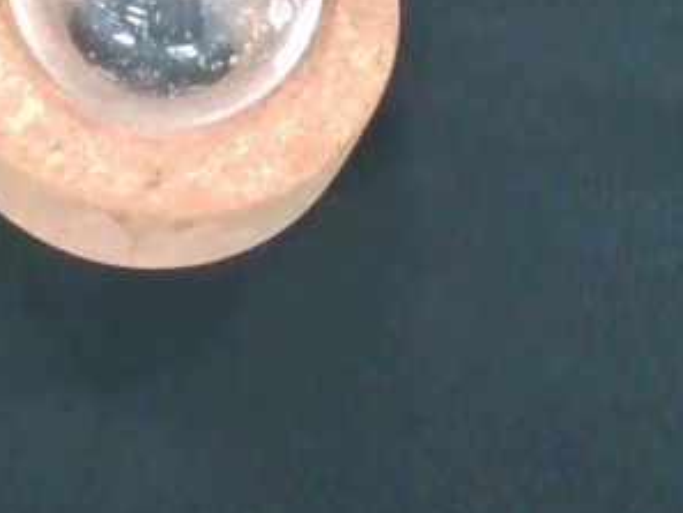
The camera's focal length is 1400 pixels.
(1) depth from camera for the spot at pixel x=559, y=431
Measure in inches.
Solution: Close to 9.8 inches.
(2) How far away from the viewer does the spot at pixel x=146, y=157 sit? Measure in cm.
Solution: About 21.6 centimetres from the camera.
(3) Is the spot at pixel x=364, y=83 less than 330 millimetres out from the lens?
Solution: yep
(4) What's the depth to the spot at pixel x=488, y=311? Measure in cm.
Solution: About 25.3 centimetres from the camera.
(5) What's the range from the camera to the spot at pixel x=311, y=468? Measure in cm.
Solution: 23.7 centimetres from the camera.
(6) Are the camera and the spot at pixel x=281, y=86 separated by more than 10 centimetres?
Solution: yep
